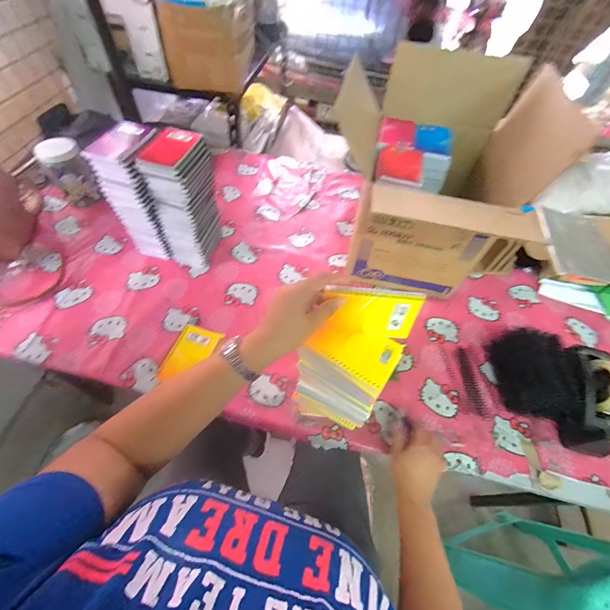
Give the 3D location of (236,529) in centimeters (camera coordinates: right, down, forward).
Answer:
(-6.1, 20.2, 26.7)

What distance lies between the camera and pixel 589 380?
0.61 m

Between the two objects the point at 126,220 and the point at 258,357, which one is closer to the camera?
the point at 258,357

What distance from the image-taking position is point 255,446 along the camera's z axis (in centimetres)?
95.5

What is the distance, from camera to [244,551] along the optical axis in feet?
0.82

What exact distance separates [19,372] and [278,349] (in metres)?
0.97

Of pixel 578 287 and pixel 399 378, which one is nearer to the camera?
pixel 399 378

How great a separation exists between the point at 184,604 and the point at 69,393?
3.563ft

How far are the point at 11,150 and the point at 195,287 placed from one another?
666 millimetres

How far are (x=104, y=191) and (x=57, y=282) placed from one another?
0.27 metres

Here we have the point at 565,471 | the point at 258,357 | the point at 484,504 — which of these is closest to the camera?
the point at 258,357

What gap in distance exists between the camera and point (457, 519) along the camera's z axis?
115.1cm

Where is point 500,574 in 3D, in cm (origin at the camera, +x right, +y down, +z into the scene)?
(48.9, 67.4, 74.4)

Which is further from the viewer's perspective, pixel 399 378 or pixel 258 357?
pixel 399 378

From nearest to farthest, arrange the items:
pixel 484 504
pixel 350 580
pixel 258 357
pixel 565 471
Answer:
pixel 350 580 < pixel 258 357 < pixel 565 471 < pixel 484 504

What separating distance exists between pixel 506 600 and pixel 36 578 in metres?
0.97

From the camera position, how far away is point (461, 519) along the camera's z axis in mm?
1145

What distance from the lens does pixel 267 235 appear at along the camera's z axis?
2.894 feet

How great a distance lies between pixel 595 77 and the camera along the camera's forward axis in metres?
1.42

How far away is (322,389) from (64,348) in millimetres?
561

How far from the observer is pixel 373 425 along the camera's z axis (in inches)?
23.78

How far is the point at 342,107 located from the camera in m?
0.71

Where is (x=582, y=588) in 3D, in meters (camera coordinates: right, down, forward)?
(0.561, 0.573, 0.600)
